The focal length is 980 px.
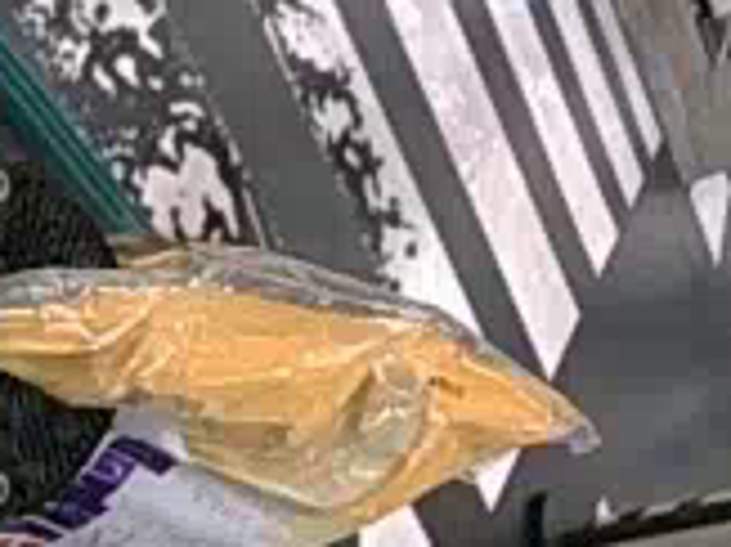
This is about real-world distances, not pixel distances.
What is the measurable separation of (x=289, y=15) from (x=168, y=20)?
1.585 feet

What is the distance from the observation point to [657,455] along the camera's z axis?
391.4 centimetres

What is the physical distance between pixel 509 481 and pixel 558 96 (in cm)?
205.6

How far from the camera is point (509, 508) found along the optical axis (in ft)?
8.440

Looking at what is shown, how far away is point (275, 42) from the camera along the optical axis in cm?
225.5

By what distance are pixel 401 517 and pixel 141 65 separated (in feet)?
3.487

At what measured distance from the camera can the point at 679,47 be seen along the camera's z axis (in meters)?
6.989

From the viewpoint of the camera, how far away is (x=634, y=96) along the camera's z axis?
18.195 ft

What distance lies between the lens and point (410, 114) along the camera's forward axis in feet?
9.102

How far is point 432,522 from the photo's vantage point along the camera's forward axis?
2.208m

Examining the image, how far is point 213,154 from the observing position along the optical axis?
75.23 inches

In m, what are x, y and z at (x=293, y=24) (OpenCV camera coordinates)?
(-0.165, -0.584, 2.347)

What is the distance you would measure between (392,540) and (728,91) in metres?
5.664

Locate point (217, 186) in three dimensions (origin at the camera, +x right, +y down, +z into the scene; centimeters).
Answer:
(-28.0, -16.5, 189.9)

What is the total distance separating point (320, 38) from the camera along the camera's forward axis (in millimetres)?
2446

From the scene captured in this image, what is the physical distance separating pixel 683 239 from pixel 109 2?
176.26 inches

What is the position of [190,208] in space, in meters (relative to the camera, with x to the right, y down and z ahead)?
(-0.315, -0.116, 1.805)
